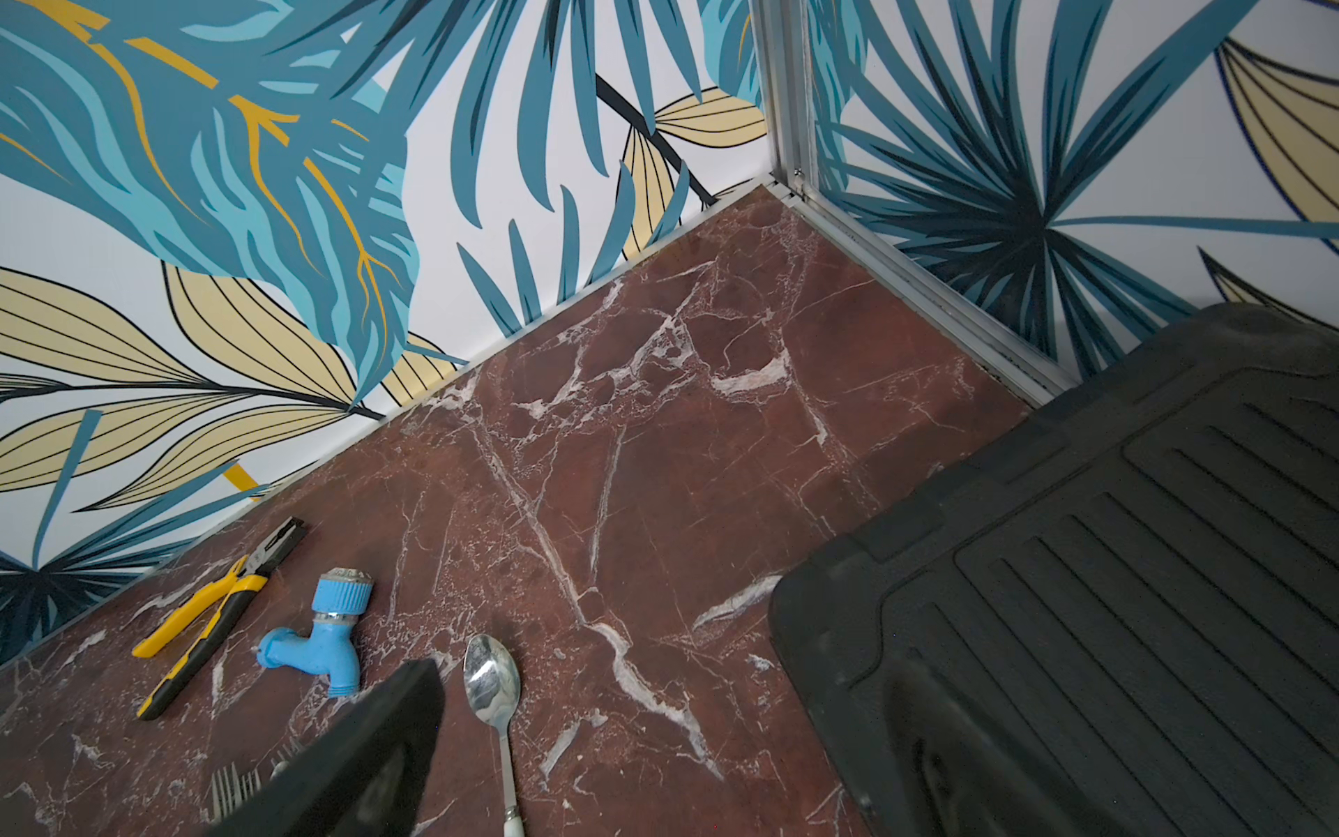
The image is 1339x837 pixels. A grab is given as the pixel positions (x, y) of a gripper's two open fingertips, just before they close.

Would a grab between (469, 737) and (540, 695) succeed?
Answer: No

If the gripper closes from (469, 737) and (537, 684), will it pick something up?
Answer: No

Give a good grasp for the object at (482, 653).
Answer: [[463, 702], [530, 657]]

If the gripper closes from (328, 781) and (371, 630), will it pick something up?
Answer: No

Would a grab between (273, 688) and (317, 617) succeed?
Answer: Yes

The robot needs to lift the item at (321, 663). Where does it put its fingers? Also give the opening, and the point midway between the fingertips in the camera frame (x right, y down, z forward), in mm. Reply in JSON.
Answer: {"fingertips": [[301, 679], [372, 566]], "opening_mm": 86, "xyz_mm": [-259, 157, 379]}

